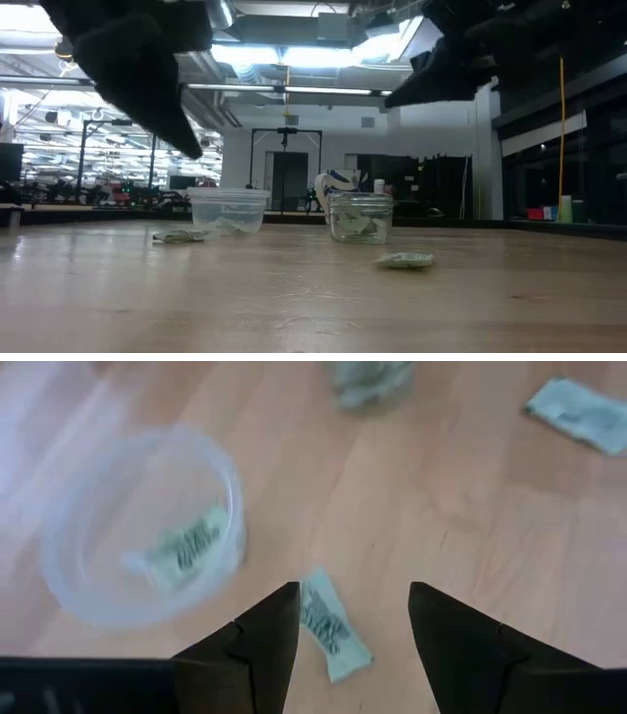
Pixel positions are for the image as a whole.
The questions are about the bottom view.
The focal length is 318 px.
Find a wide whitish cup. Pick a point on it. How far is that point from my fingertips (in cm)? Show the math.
Where the fingertips would meet: at (345, 596), depth ≈ 11.0 cm
Wide whitish cup: at (138, 529), depth ≈ 21.4 cm
Ahead = object depth - fingertip depth = 21.4 - 11.0 = 10.4 cm
Right of the fingertips ≈ -13.1 cm
Down from the fingertips ≈ -2.7 cm
Total distance = √(ahead² + right² + down²) = √(10.4² + (-13.1)² + (-2.7)²) = 16.9 cm
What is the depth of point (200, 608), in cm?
19.4
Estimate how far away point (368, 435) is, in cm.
22.1
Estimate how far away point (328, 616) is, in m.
0.180
